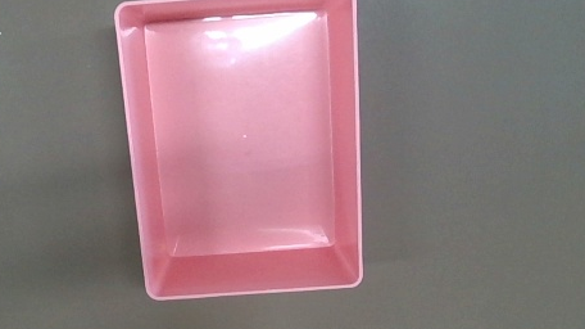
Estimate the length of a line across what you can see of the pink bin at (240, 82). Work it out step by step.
Actual span ~ 24.4 cm
Edge pixels: (131, 152), (358, 134)
Span in pixels = sqrt((358 - 131)**2 + (152 - 134)**2) = 228 px
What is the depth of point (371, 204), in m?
0.622
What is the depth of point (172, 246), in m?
0.642
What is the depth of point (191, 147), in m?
0.616
